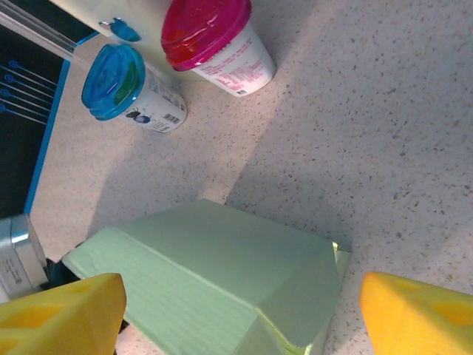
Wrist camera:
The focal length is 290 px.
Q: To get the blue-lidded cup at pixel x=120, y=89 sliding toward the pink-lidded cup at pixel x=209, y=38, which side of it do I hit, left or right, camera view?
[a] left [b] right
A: a
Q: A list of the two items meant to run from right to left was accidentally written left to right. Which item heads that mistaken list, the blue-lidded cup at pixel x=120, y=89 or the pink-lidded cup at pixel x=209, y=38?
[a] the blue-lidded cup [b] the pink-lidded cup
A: a
